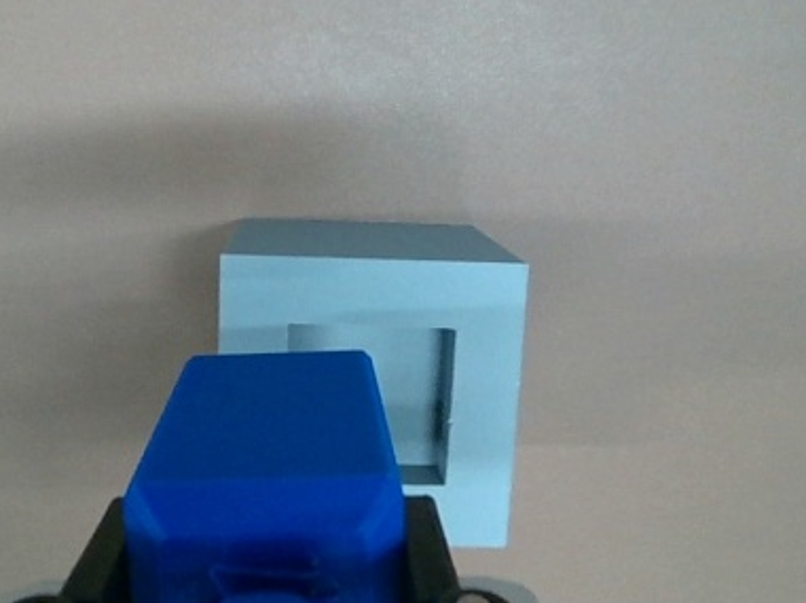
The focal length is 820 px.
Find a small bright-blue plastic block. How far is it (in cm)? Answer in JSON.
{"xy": [263, 504], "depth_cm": 13.3}
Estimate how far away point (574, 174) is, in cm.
31.9
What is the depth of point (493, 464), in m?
0.25
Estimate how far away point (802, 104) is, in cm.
31.8
